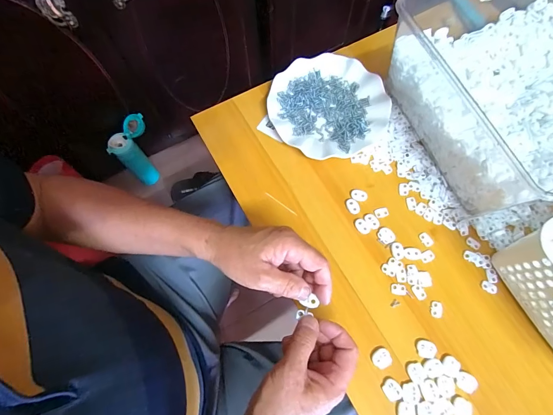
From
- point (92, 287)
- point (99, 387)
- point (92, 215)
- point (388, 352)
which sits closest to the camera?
point (99, 387)

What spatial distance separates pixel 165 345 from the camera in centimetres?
34.6

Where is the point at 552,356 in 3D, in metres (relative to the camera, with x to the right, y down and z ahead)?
(0.334, 0.179, 0.378)

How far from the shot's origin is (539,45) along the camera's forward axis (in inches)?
18.78

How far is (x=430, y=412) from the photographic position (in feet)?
1.177

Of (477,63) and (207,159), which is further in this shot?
(207,159)

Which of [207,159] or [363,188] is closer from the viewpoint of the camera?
[363,188]

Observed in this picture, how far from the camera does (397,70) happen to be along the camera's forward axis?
1.496 feet

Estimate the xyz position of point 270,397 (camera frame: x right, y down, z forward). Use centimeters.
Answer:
(-0.5, 17.5, 28.8)

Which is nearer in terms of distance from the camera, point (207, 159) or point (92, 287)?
point (92, 287)

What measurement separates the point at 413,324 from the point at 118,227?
1.219ft

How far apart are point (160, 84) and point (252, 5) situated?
0.298 m

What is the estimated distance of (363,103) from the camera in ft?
1.624

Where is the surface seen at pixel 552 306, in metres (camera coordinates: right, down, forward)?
(0.303, 0.109, 0.344)

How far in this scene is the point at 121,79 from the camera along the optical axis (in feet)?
2.486

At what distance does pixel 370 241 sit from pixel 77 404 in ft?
1.160

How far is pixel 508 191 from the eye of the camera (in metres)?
0.353

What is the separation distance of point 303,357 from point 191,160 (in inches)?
32.10

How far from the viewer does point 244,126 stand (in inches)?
19.35

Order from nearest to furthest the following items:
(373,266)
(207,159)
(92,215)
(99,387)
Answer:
(99,387)
(92,215)
(373,266)
(207,159)

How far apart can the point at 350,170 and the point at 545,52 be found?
0.348 m

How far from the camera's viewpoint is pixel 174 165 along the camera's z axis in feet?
3.314

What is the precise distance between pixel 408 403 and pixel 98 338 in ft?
1.110
